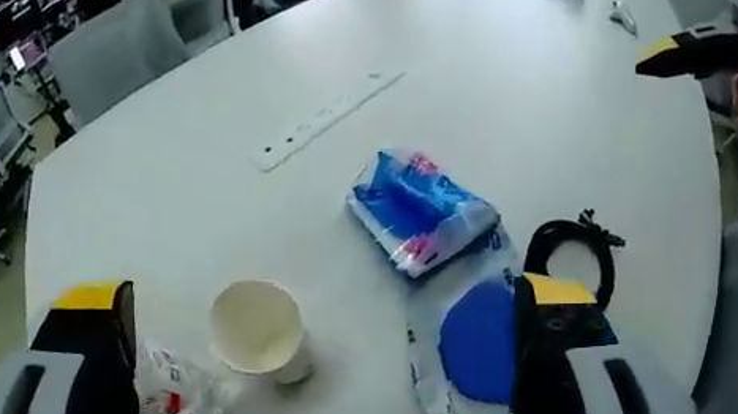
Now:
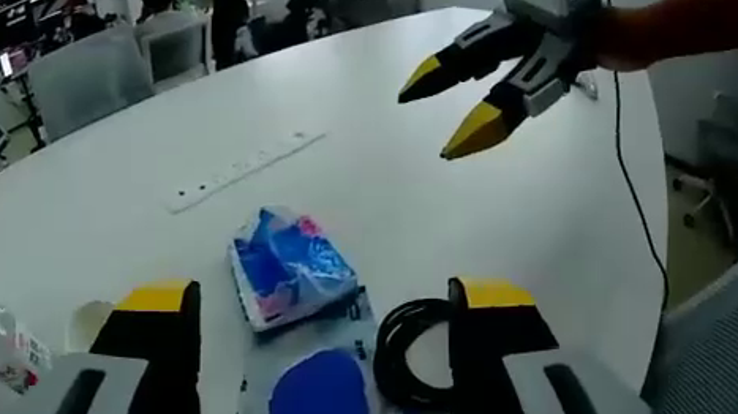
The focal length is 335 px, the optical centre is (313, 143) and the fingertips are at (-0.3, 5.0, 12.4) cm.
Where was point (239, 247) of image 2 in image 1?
[359, 195]
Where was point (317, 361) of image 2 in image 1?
[472, 296]
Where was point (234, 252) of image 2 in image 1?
[355, 200]
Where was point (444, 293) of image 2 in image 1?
[575, 218]
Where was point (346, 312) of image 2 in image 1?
[489, 242]
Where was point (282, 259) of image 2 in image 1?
[425, 198]
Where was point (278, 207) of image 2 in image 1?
[393, 148]
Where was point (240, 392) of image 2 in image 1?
[409, 344]
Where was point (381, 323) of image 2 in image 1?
[529, 245]
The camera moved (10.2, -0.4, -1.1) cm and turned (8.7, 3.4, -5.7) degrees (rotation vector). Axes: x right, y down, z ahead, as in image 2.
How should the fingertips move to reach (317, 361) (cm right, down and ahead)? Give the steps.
In image 1: (472, 296)
Lens distortion: too large to triangulate
Depth ~ 22.8 cm
Right of the camera ~ 0.3 cm
Down from the camera ~ 17.6 cm
From the fingertips = (right, down, depth) - fingertips = (0.3, 17.6, 22.8) - (-0.3, 5.0, 12.4) = (0.6, 12.6, 10.4) cm
Between the fingers? no
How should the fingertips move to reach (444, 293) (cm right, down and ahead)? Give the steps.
In image 1: (575, 218)
Lens distortion: too large to triangulate
Depth ~ 27.8 cm
Right of the camera ~ 12.5 cm
Down from the camera ~ 14.2 cm
From the fingertips = (right, down, depth) - fingertips = (12.5, 14.2, 27.8) - (-0.3, 5.0, 12.4) = (12.8, 9.2, 15.4) cm
Between the fingers? no
